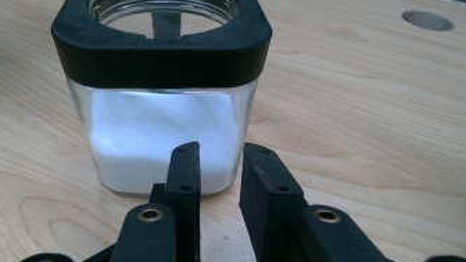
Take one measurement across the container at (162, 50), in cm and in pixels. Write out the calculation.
Actual span ≈ 6.6 cm
Edge pixels: (71, 92), (254, 92)
Span in pixels = 254 - 71 = 183 px
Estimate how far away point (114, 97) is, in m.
0.103
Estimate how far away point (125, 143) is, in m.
0.125
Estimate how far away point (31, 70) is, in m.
0.224
